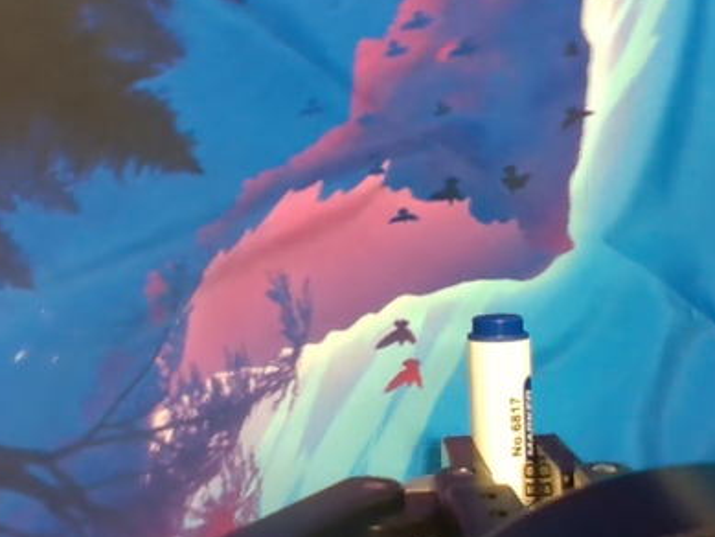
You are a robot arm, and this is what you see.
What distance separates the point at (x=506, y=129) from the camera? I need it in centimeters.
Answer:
That's 42.8 cm.
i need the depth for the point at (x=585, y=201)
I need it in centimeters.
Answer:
Looks like 42.5 cm.
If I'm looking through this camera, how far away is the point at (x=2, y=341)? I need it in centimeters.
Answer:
It's roughly 35.8 cm from the lens.
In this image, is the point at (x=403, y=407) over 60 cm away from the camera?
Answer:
no
